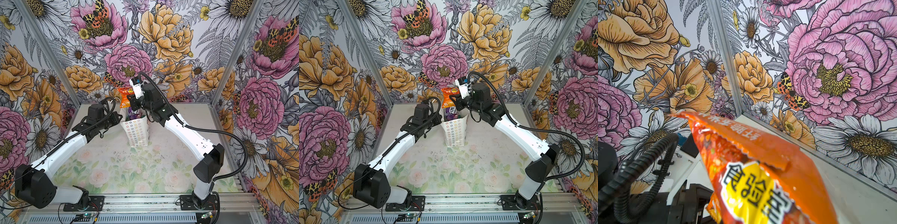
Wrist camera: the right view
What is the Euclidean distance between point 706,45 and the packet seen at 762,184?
about 0.642m
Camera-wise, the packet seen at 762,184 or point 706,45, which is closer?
the packet seen at 762,184
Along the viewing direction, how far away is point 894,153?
about 0.328m
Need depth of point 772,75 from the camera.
about 0.522m
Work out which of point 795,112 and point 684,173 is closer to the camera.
point 684,173
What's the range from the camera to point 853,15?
about 0.275m
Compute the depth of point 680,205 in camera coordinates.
about 0.157m
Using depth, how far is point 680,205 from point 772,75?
about 0.481m
